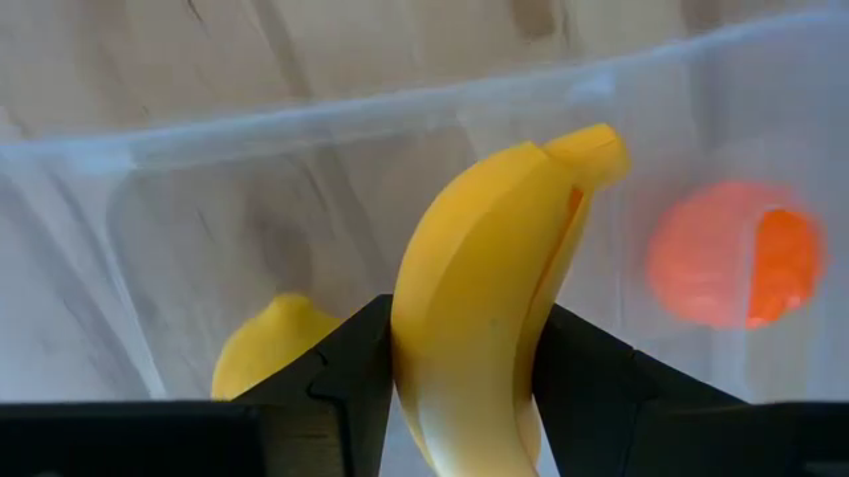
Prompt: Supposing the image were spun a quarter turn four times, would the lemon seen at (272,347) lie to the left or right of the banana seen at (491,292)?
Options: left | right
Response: left

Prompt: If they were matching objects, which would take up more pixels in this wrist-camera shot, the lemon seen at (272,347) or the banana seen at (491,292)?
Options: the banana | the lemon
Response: the banana

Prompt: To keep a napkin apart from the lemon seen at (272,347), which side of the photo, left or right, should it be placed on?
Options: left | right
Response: right

